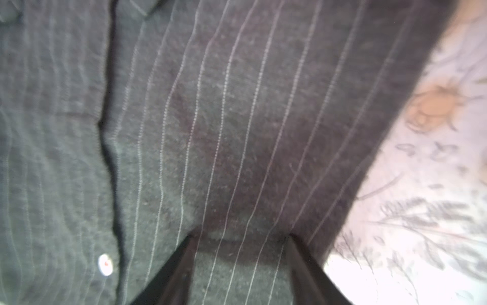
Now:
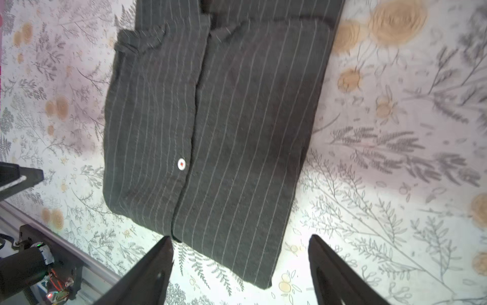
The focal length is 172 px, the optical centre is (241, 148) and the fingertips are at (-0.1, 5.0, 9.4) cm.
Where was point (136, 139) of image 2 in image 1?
[23, 204]
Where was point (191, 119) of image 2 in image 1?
[106, 191]
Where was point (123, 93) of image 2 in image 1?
out of view
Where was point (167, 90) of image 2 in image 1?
[45, 126]
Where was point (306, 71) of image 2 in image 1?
[366, 110]
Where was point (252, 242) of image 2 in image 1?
out of view
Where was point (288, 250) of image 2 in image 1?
out of view
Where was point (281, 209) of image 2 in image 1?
out of view
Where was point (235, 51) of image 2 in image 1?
[183, 41]
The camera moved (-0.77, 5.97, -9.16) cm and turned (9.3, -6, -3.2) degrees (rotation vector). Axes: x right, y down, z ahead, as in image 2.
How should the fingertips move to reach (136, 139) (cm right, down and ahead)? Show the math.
Match in image 1: (23, 204)
Lens distortion: small
Corrected for the turn = (23, 204) rotated by (-9.3, 6, 3.2) degrees = (51, 217)
Parallax in x = 51 − 136 = -85 px
Pixels from centre = 51 − 241 = -190 px
Depth = (focal length × move right − pixels from centre × move ahead) ÷ parallax = (172 × (-0.77) − (-190) × (-9.16)) ÷ (-85) = (-132.44 − 1740.4) ÷ (-85) = -1872.84 ÷ (-85) = 22.0 cm
Right of the camera ≈ -13.5 cm
Down from the camera ≈ -1.0 cm
Offset = (right, down, depth) − fingertips = (-13.5, -1.0, 22.0) − (-0.1, 5.0, 9.4) = (-13.4, -6.0, 12.6) cm
Would closing now pinch that exact spot? no
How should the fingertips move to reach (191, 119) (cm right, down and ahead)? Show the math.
Match in image 1: (106, 191)
Lens distortion: small
Corrected for the turn = (106, 191) rotated by (-9.3, 6, 3.2) degrees = (124, 211)
Parallax in y = 211 − 119 = 92 px
Pixels from centre = 211 − 148 = 63 px
Depth = (focal length × move down − pixels from centre × move ahead) ÷ parallax = (172 × 5.97 − 63 × (-9.16)) ÷ 92 = (1026.84 − (-577.08)) ÷ 92 = 1603.92 ÷ 92 = 17.4 cm
Right of the camera ≈ -5.0 cm
Down from the camera ≈ -2.8 cm
Offset = (right, down, depth) − fingertips = (-5.0, -2.8, 17.4) − (-0.1, 5.0, 9.4) = (-4.9, -7.8, 8.0) cm
Would closing now pinch that exact spot? no
